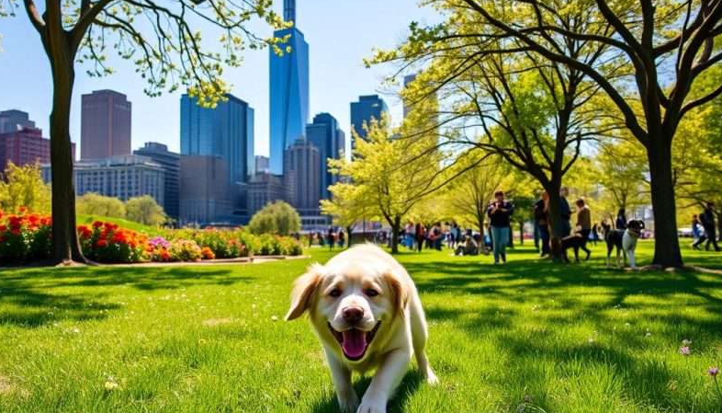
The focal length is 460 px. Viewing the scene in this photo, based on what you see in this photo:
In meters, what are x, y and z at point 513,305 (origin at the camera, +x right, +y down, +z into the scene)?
(2.10, 1.39, 6.47)

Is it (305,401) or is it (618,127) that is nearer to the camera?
(305,401)

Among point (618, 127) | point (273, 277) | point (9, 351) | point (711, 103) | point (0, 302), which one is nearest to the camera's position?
point (9, 351)

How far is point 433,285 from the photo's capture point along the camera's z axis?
371 inches

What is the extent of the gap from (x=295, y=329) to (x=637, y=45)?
11.2m

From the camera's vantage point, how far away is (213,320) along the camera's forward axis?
5.40 meters

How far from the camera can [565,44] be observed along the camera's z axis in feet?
54.6

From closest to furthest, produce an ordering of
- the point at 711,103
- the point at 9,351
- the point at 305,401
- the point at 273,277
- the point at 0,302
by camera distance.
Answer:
the point at 305,401
the point at 9,351
the point at 0,302
the point at 273,277
the point at 711,103

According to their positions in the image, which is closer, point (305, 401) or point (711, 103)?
point (305, 401)

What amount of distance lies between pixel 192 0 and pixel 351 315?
1564 cm

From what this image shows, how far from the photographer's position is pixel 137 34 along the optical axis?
646 inches

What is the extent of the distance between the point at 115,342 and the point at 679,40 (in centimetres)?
1443

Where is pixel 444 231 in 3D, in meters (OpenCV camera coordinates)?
(11.21, 3.46, 63.22)

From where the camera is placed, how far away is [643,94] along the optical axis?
40.0 ft

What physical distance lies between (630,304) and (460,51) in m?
10.3

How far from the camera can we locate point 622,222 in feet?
64.3

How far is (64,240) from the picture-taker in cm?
1256

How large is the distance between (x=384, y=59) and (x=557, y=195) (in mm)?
8751

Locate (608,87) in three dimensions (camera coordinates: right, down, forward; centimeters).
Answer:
(631, -302, 1222)

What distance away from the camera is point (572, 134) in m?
18.0

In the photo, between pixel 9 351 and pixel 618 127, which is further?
pixel 618 127

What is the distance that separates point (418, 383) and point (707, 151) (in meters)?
30.9

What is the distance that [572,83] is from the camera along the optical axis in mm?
16663
